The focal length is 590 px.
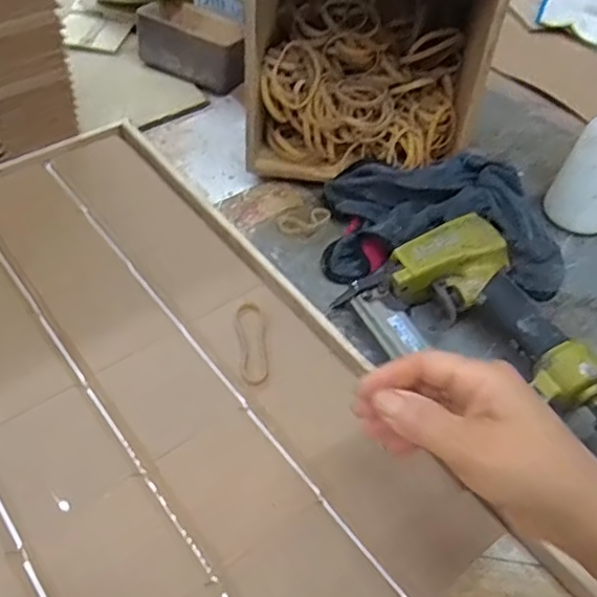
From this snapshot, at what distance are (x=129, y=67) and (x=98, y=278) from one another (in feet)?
1.076

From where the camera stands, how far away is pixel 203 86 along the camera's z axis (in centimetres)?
69.3

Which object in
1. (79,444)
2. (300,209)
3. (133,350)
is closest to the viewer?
(79,444)

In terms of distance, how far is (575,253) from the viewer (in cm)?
55.4

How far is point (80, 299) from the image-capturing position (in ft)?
1.565

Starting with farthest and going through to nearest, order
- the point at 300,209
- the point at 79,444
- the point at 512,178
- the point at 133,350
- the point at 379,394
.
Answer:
the point at 300,209, the point at 512,178, the point at 133,350, the point at 79,444, the point at 379,394

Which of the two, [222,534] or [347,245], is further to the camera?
[347,245]

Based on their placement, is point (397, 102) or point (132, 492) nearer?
point (132, 492)

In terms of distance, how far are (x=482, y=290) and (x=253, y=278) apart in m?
0.181

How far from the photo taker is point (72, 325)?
1.503 ft

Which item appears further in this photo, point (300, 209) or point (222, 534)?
point (300, 209)

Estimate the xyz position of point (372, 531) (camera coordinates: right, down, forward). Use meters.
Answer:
(0.047, 0.148, 0.369)

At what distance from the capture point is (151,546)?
0.348m

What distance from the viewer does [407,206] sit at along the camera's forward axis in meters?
0.548

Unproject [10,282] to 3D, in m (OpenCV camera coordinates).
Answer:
(-0.243, -0.014, 0.482)

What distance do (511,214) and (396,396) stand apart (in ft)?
0.893

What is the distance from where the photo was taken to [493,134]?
665mm

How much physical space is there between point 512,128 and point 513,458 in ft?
1.619

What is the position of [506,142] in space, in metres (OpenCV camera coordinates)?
(0.220, -0.165, 0.664)

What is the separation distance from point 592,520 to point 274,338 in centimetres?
25.1

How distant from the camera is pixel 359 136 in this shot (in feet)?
1.850

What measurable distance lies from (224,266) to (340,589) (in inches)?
10.73

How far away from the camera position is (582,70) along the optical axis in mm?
838
